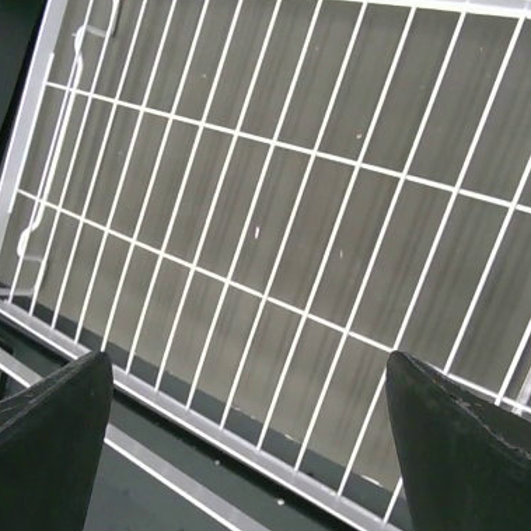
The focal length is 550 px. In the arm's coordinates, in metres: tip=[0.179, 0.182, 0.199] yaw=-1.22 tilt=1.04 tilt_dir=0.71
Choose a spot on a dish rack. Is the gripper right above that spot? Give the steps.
Dish rack: pixel (276, 181)
Where the gripper would land: (418, 343)
Error right in the image ≈ -0.089 m
Error up in the image ≈ 0.103 m
Image right, in the arm's axes = (cos(yaw), sin(yaw)) = (cos(-1.22), sin(-1.22)) = (0.344, -0.939)
Image up, in the arm's axes = (-sin(yaw), cos(yaw)) = (0.939, 0.344)
Move = error right · image right + error up · image up = -0.089 · (0.344, -0.939) + 0.103 · (0.939, 0.344) = (0.066, 0.119) m
Goal = tip + move = (0.179, 0.182) + (0.066, 0.119) = (0.245, 0.301) m
Distance to move = √(0.066² + 0.119²) = 0.136 m
Lined up (within 0.02 m)? 0.136 ≥ 0.02, so no
